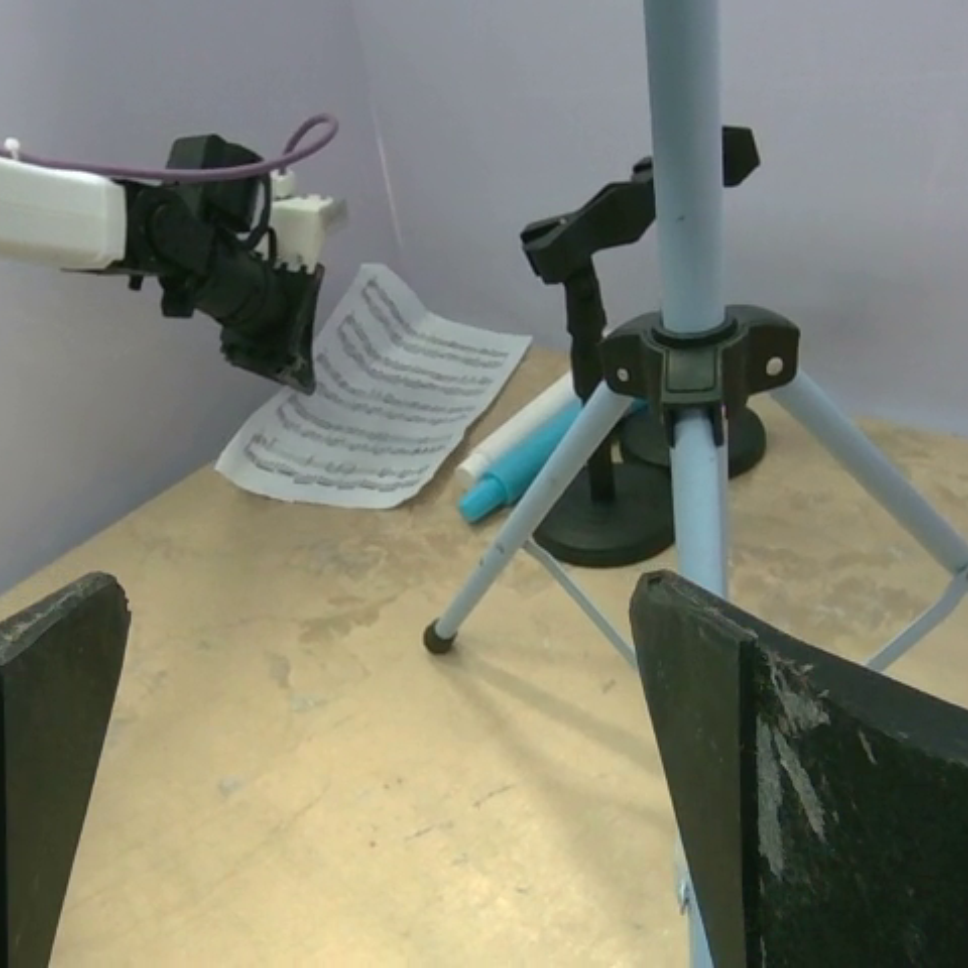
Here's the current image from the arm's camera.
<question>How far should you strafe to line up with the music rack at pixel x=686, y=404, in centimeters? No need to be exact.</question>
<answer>9 cm right</answer>
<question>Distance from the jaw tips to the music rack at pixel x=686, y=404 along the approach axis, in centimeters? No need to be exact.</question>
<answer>11 cm</answer>
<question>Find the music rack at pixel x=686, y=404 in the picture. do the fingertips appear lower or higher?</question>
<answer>lower</answer>
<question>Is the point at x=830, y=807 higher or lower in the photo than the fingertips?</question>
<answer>lower</answer>
